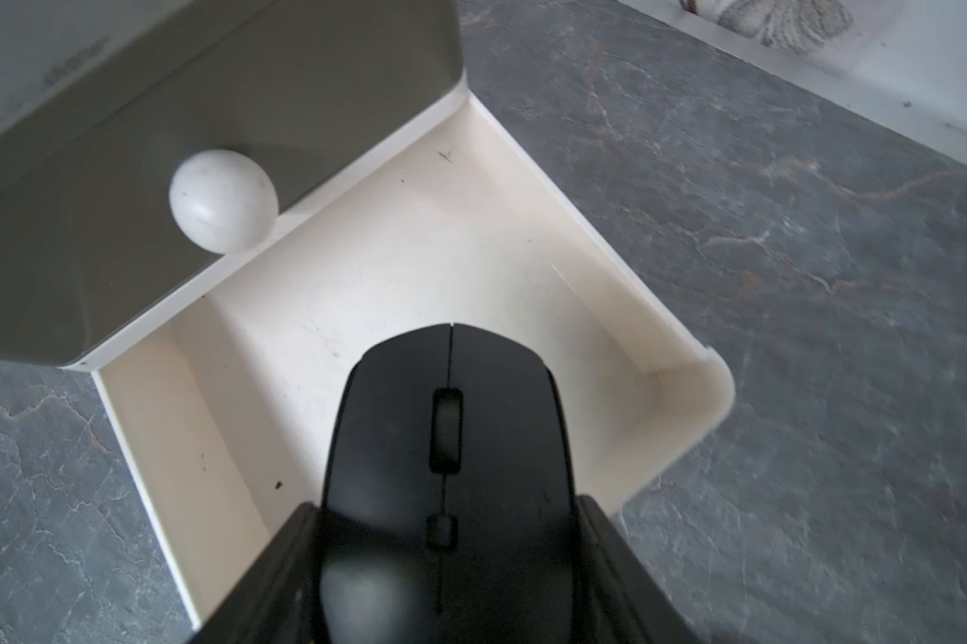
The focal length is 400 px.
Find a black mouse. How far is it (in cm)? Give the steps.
Location: (450, 525)
Edge pixels: (323, 494), (573, 497)
Apparent size = √((573 - 323)² + (497 - 494)²) = 250 px
Physical size ≈ 5.2 cm
Depth = focal length × physical size / apparent size = 400 × 5.2 / 250 = 8.3 cm
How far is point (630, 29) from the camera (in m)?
0.33
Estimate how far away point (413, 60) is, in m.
0.13
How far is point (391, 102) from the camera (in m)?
0.14
